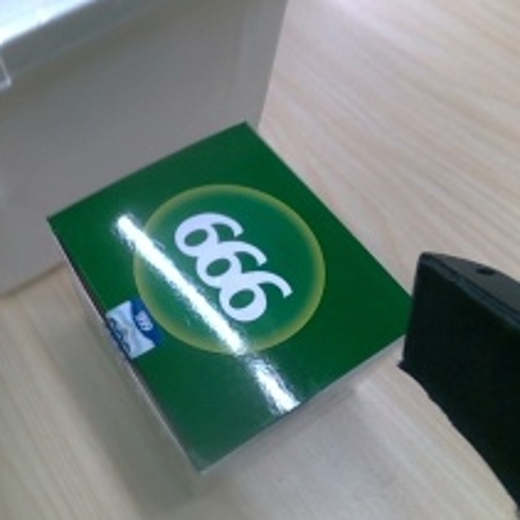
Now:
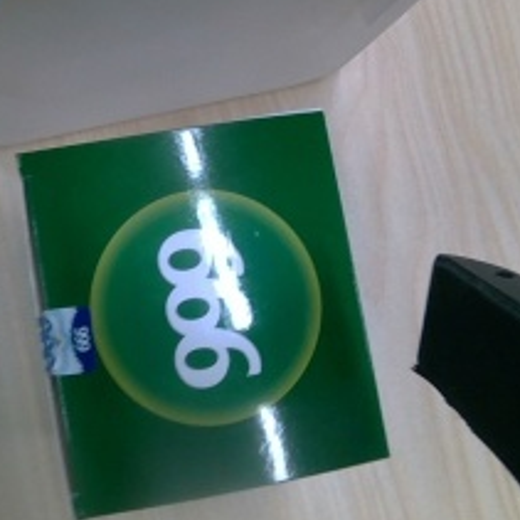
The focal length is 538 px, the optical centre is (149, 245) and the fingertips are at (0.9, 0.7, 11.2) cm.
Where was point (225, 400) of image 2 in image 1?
[275, 322]
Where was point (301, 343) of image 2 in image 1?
[313, 265]
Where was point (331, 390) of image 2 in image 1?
[355, 288]
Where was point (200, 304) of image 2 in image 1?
[222, 262]
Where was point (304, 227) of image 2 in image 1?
[276, 191]
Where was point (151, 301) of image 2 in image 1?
[185, 273]
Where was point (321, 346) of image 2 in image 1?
[329, 260]
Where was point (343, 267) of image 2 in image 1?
[318, 207]
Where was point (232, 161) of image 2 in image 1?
[204, 165]
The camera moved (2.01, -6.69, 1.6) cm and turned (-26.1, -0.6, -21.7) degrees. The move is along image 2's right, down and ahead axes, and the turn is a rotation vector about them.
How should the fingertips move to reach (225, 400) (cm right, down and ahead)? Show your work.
Match in image 1: (275, 322)
Lens distortion: small
Corrected for the turn = (275, 322) rotated by (26.1, 0.6, 21.7) degrees = (292, 122)
Disparity in y = 122 − 400 = -278 px
Pixels from centre = 122 − 245 = -123 px
Depth = (focal length × move down − pixels from centre × move ahead) / disparity = (538 × (-6.69) − (-123) × 1.6) / (-278) = (-3599.22 − (-196.8)) / (-278) = -3402.42 / (-278) = 12.2 cm
Right of the camera = (x − centre x) × depth / focal length = (225 − 149) × 12.2 / 538 = 1.7 cm
Down from the camera = (y − centre y) × depth / focal length = (400 − 245) × 12.2 / 538 = 3.5 cm
Offset = (right, down, depth) − fingertips = (1.7, 3.5, 12.2) − (0.9, 0.7, 11.2) = (0.8, 2.8, 1.0) cm
Between the fingers? no
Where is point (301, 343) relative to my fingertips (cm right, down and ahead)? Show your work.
Match in image 1: (313, 265)
Lens distortion: small
Corrected for the turn = (313, 265) rotated by (26.1, 0.6, 21.7) degrees = (358, 80)
Disparity in y = 80 − 343 = -263 px
Pixels from centre = 80 − 245 = -165 px
Depth = (focal length × move down − pixels from centre × move ahead) / disparity = (538 × (-6.69) − (-165) × 1.6) / (-263) = (-3599.22 − (-264)) / (-263) = -3335.22 / (-263) = 12.7 cm
Right of the camera = (x − centre x) × depth / focal length = (301 − 149) × 12.7 / 538 = 3.6 cm
Down from the camera = (y − centre y) × depth / focal length = (343 − 245) × 12.7 / 538 = 2.3 cm
Offset = (right, down, depth) − fingertips = (3.6, 2.3, 12.7) − (0.9, 0.7, 11.2) = (2.7, 1.6, 1.5) cm
Between the fingers? no
